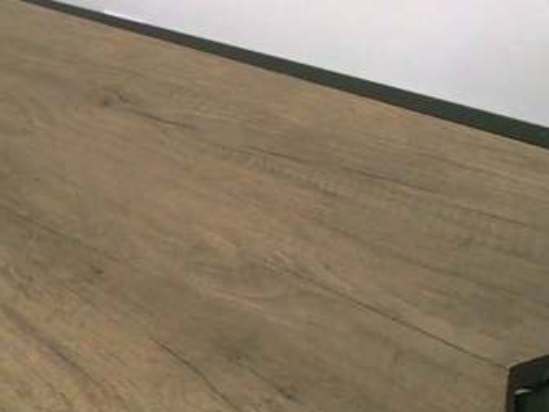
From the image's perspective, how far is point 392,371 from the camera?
366mm

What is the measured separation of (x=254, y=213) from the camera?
461 mm

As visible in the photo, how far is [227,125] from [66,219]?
0.495 feet

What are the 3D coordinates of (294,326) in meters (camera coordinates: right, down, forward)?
(0.012, 0.075, 0.395)

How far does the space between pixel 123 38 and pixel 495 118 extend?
0.357 m

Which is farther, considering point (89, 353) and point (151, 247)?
point (151, 247)

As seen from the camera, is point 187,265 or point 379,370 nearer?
point 379,370

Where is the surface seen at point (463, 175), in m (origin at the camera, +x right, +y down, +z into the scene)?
(0.128, -0.020, 0.455)

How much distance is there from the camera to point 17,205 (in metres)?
0.504

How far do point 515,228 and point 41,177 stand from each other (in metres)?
0.363

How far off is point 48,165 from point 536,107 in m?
0.383

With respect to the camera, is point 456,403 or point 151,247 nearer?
point 456,403

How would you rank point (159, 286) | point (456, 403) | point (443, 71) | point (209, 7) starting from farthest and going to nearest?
point (209, 7) > point (443, 71) > point (159, 286) > point (456, 403)

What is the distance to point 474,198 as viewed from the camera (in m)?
0.440

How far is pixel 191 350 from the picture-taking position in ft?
1.290

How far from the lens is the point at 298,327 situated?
39.4 centimetres

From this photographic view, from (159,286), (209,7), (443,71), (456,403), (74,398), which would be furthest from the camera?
(209,7)

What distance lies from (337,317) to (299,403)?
60 mm

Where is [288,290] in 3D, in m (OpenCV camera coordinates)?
(0.009, 0.055, 0.413)

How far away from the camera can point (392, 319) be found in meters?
0.389

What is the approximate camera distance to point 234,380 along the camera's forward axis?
0.376 metres

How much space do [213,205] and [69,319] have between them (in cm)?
13.3

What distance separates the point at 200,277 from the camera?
1.410 ft
